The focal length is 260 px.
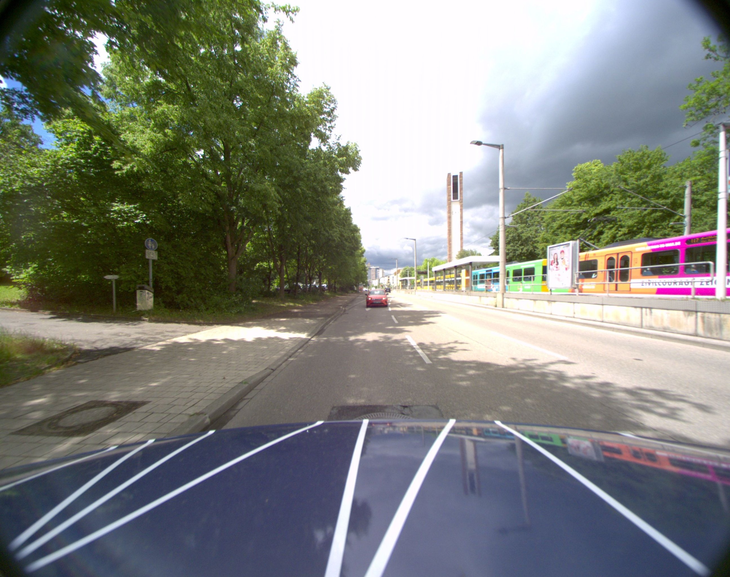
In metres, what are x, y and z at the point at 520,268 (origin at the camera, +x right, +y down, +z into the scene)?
(13.61, -2.07, 22.69)

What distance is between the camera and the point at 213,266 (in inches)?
498

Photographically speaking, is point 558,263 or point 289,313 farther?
point 289,313

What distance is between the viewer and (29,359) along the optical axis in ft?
15.6

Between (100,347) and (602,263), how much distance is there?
21.7 metres

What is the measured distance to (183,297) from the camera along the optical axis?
34.7ft

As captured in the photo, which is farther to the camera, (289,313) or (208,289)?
(289,313)

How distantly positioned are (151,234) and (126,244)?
2.85m

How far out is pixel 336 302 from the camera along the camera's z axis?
26.7 meters

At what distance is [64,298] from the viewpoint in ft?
35.3

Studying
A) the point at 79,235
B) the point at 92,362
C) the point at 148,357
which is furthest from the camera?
the point at 79,235

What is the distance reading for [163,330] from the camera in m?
8.12

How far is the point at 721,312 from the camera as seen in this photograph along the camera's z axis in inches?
221

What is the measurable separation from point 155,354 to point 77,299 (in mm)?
8439

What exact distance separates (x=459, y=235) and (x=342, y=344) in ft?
252

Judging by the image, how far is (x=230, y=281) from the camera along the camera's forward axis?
12731 mm

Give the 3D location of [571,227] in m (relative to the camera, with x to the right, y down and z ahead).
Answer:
(19.03, -5.94, 23.85)

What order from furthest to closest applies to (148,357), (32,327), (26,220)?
(26,220)
(32,327)
(148,357)

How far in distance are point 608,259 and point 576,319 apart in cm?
786

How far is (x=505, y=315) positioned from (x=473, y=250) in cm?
4662

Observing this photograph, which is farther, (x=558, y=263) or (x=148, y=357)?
(x=558, y=263)

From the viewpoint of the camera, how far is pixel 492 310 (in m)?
14.9

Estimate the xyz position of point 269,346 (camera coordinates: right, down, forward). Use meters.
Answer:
(-2.80, 1.58, 7.41)
